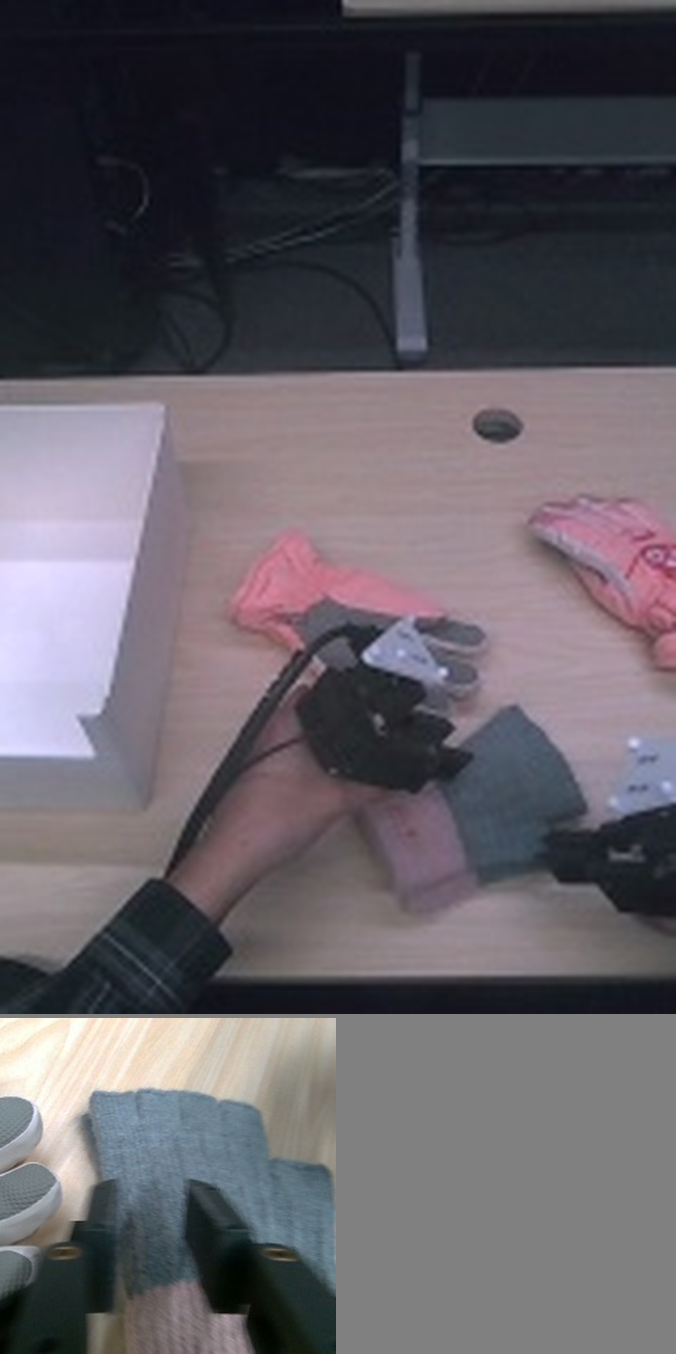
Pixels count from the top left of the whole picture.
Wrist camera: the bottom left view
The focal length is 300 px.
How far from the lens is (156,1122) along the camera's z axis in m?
0.163

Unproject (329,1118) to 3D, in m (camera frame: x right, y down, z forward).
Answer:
(0.106, -0.045, 0.217)

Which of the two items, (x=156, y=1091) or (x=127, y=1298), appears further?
(x=156, y=1091)

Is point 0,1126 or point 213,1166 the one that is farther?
point 213,1166

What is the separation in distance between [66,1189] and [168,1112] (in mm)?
69

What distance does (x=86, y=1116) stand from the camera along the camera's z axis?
164 mm

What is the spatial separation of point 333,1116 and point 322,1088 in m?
0.024

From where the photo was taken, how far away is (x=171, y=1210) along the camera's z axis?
131mm

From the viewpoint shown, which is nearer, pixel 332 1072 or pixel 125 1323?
pixel 125 1323

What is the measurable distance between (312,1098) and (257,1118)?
61mm

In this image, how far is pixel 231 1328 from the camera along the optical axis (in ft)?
0.312

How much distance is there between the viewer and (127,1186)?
13.5cm

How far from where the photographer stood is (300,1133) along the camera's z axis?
20.3 centimetres

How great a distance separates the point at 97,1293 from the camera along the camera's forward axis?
74 mm

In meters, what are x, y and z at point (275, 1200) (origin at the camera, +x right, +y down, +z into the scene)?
(0.055, 0.008, 0.167)

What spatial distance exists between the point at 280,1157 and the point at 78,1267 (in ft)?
0.514

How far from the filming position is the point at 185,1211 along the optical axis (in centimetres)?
11.0
